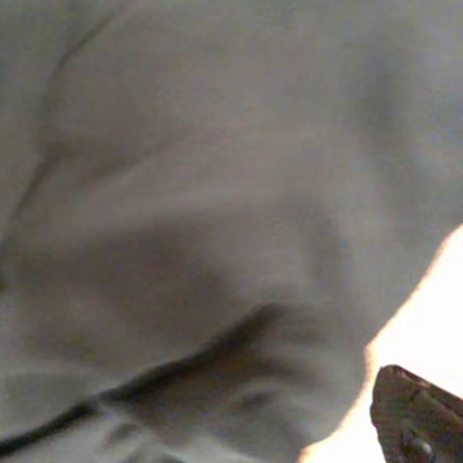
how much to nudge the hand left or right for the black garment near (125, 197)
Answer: 1.6 cm to the left.
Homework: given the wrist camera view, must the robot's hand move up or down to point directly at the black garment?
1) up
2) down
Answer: 1) up
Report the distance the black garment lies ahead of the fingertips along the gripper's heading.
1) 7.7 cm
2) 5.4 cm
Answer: 2) 5.4 cm
